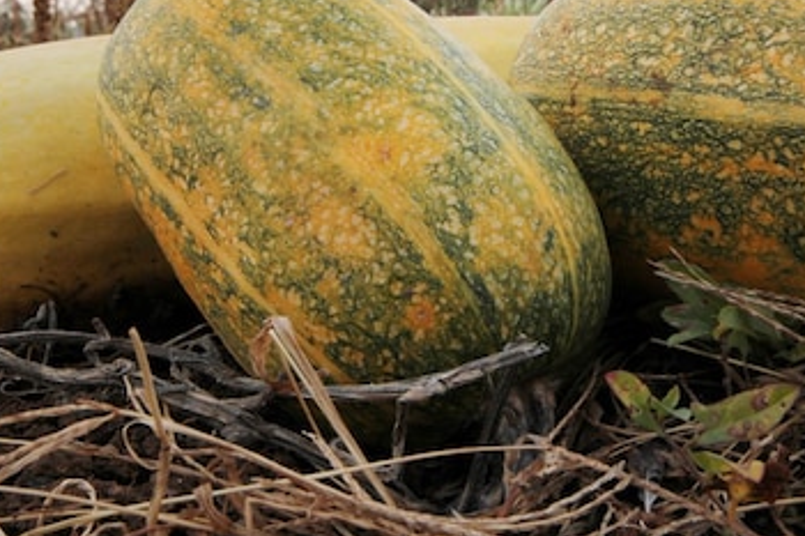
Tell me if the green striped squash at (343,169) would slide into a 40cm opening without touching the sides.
Yes.
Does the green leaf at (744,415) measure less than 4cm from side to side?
Yes.
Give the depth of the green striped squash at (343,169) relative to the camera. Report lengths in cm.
Approx. 60.1cm.
